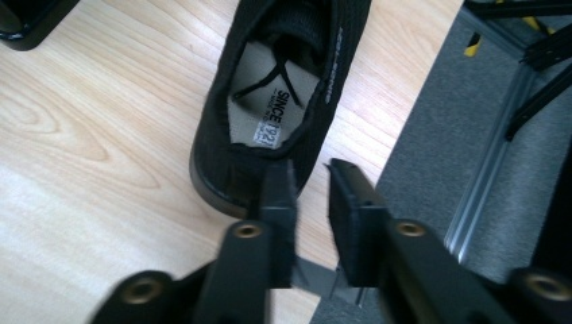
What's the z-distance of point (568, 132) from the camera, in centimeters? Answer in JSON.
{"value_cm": 111.0}
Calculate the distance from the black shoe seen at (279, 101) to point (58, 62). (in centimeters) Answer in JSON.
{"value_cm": 15.8}
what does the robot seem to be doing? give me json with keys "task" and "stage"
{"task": "picking up or moving a shoe on a table", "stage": "open gripper near the heel, not holding it yet"}
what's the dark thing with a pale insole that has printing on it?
a black shoe
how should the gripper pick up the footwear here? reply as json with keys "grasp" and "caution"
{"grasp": "pinch the heel collar with one finger inside the opening and one outside", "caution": "grip firmly but don't crush the soft fabric, and avoid snagging the lace"}
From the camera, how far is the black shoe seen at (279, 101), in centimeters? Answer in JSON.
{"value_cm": 22.3}
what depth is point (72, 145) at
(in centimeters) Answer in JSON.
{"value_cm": 19.7}
